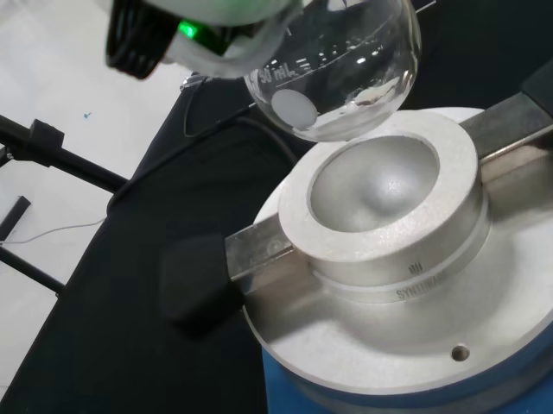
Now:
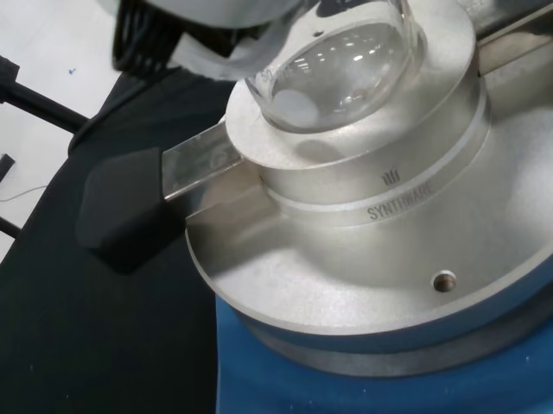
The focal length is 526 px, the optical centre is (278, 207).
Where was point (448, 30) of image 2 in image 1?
[456, 152]
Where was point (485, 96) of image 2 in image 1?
[487, 200]
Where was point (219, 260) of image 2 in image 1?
[273, 327]
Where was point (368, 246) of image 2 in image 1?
[398, 320]
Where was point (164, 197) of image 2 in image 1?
[230, 278]
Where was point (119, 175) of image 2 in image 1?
[190, 257]
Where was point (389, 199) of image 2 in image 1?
[414, 284]
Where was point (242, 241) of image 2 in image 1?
[292, 312]
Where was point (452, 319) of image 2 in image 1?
[467, 382]
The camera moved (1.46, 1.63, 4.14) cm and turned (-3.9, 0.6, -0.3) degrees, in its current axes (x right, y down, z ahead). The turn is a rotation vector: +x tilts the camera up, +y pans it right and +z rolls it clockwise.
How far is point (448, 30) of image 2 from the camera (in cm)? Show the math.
Match in image 1: (456, 152)
Lens distortion: small
Without the rotation = (456, 152) rotated by (3.9, -0.6, 0.3) degrees = (452, 117)
Parallax in y = 117 - 30 = 87 px
Pixels from centre = 117 - 207 = -90 px
Depth = (focal length * move down - pixels from centre * move ahead) / parallax = (526 * 1.63 - (-90) * 4.14) / 87 = (857.38 - (-372.6)) / 87 = 1229.98 / 87 = 14.1 cm
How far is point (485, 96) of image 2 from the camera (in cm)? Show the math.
Match in image 1: (487, 200)
Lens distortion: small
Without the rotation = (487, 200) rotated by (3.9, -0.6, 0.3) degrees = (481, 165)
Parallax in y = 165 - 96 = 69 px
Pixels from centre = 165 - 207 = -42 px
Depth = (focal length * move down - pixels from centre * move ahead) / parallax = (526 * 1.63 - (-42) * 4.14) / 69 = (857.38 - (-173.88)) / 69 = 1031.26 / 69 = 14.9 cm
